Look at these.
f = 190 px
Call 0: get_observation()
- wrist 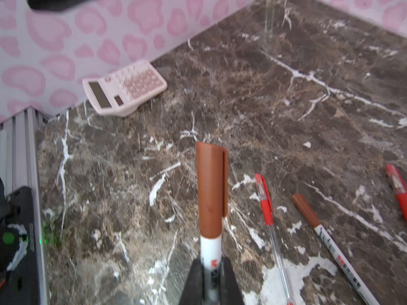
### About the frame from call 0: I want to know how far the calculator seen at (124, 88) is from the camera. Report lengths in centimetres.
39.1

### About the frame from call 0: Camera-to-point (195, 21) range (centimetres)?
52.1

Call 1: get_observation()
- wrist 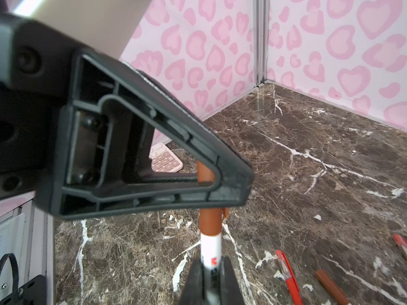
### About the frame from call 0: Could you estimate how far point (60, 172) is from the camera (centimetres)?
35.7

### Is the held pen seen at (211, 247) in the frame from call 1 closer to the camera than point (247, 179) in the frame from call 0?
yes

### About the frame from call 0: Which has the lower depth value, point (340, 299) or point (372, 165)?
point (340, 299)

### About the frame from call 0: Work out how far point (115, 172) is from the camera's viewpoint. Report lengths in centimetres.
33.0

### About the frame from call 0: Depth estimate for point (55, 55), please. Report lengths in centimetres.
42.3

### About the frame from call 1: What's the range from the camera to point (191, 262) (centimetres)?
30.2

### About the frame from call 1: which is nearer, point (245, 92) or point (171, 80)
point (171, 80)

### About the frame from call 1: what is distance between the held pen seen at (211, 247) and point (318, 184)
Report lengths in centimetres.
33.9

